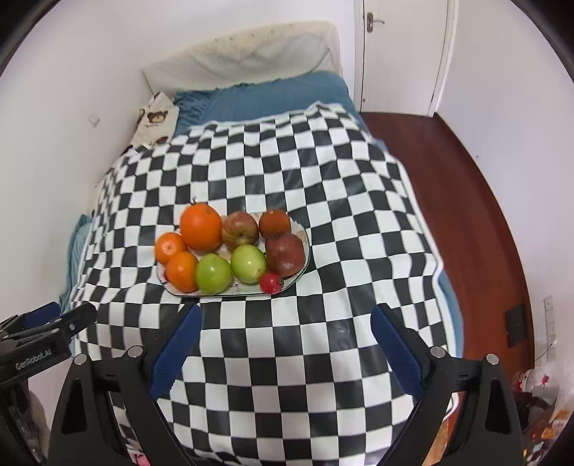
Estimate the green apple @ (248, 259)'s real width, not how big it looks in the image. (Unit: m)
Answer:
Roughly 0.056 m
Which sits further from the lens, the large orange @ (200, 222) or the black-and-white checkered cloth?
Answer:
The large orange
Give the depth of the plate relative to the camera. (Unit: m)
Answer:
Roughly 0.338 m
